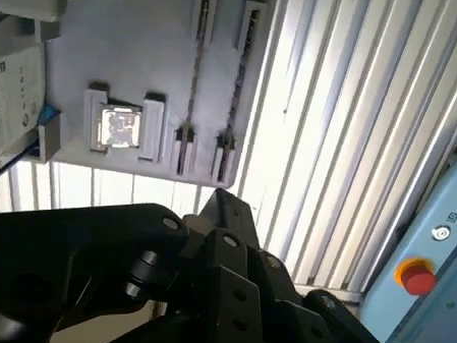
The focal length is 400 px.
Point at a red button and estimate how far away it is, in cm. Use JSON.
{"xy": [418, 279], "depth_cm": 38.2}
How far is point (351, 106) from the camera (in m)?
0.347
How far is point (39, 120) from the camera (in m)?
0.325
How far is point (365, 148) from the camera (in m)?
0.367
